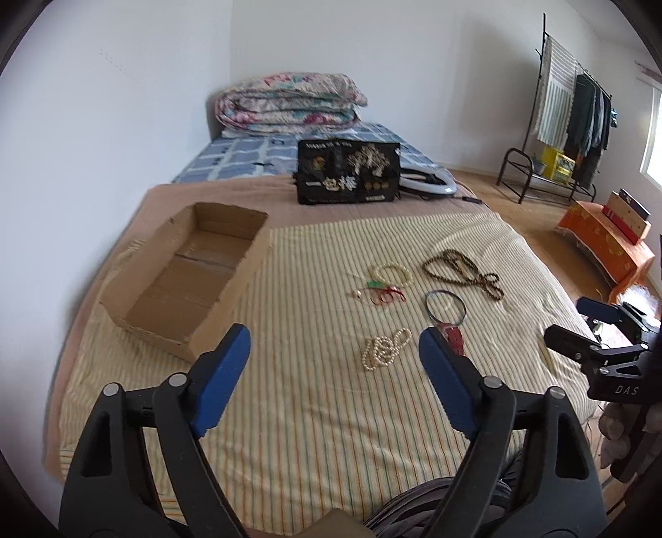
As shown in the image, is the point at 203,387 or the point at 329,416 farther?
the point at 329,416

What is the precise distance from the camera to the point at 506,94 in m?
1.44

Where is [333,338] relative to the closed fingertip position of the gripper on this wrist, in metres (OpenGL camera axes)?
(0.003, -0.063, -0.184)

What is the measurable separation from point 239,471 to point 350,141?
0.59m

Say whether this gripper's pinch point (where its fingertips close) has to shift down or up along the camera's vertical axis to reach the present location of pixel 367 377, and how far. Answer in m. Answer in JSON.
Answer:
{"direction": "down", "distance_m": 0.100}

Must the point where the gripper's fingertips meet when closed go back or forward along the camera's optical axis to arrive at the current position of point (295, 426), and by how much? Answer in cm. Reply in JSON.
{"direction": "forward", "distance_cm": 9.6}

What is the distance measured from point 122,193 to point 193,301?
391mm

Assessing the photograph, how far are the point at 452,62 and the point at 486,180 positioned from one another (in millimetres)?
1052

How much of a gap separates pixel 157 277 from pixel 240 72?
5.108 feet

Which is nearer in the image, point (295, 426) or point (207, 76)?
point (295, 426)

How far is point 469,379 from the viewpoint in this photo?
70 millimetres

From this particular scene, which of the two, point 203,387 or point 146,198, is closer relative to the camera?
point 203,387

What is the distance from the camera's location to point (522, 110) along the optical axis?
4.996 ft

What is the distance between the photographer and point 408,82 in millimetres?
1421

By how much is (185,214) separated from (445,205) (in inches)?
24.07

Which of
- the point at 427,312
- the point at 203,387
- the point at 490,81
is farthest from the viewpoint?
the point at 490,81

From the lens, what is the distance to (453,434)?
215 millimetres

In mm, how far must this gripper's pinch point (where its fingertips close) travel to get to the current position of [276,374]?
182

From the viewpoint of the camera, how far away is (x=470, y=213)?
23.32 inches

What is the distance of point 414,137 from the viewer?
172.1 centimetres

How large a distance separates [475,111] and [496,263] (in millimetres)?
1869

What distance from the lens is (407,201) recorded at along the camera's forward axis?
62.4 cm

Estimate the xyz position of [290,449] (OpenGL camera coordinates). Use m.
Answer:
(-0.041, -0.191, -0.206)

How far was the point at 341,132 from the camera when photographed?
1.22m

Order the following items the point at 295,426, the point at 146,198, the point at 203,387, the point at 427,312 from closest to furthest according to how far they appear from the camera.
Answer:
the point at 203,387 → the point at 295,426 → the point at 427,312 → the point at 146,198

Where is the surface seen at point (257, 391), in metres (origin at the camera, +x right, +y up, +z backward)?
(-0.083, -0.146, -0.253)

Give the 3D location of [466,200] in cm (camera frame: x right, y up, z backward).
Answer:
(39.9, 17.9, -66.2)
